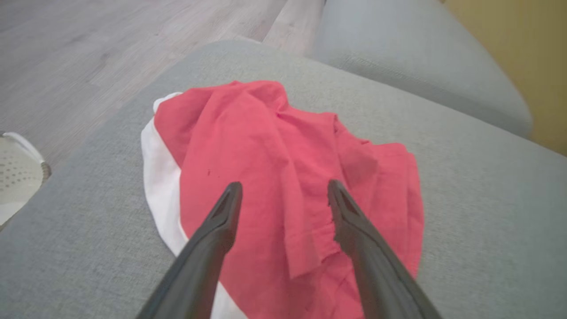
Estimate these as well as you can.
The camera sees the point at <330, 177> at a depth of 144 mm.
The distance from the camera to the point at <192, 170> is 143 mm.
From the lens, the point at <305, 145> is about 153 mm away.
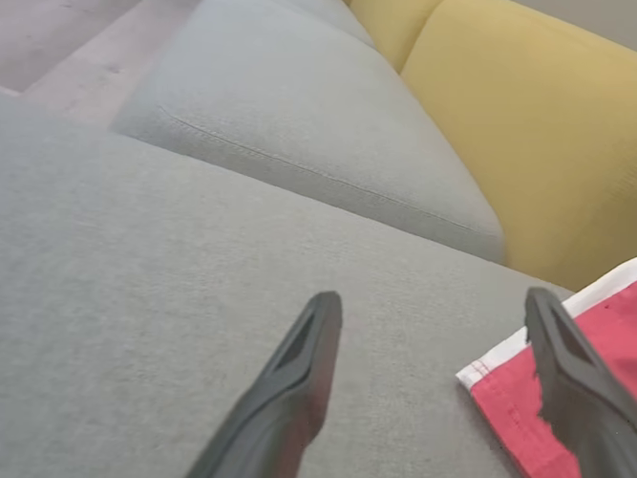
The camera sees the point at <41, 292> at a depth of 242 mm.
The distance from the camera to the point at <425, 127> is 940 mm.
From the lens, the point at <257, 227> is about 356 mm away.
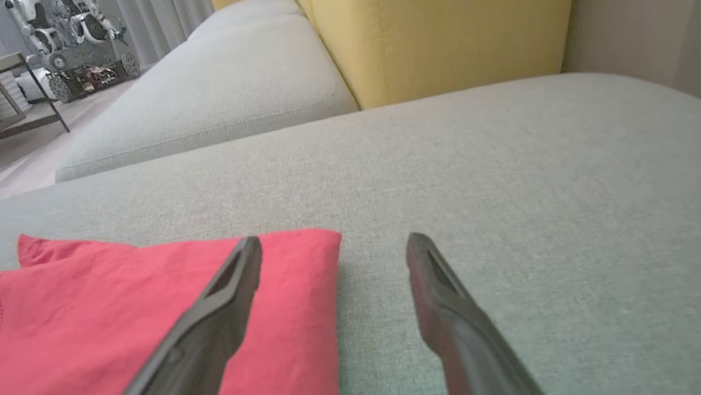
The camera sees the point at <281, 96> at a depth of 627 mm.
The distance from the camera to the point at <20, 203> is 386 mm.
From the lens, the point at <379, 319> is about 180 mm away.
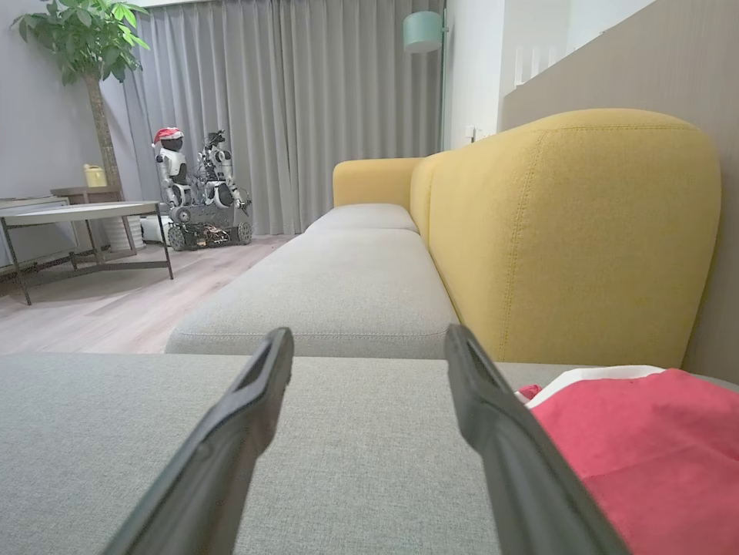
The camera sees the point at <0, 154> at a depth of 2358 mm.
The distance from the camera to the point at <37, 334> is 1536 mm.
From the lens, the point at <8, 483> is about 267 mm away.
